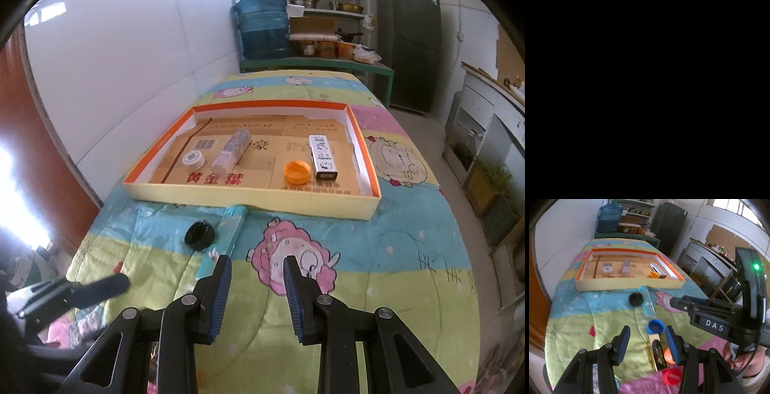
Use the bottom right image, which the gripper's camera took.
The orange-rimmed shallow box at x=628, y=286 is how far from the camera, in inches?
around 8.3 in
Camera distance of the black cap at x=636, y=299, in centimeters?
around 18.7 cm
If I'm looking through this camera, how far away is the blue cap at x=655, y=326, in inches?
around 6.6 in
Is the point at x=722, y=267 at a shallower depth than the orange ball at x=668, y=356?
no
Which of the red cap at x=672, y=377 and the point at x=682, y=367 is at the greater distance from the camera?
the point at x=682, y=367
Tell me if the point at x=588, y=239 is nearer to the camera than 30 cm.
no
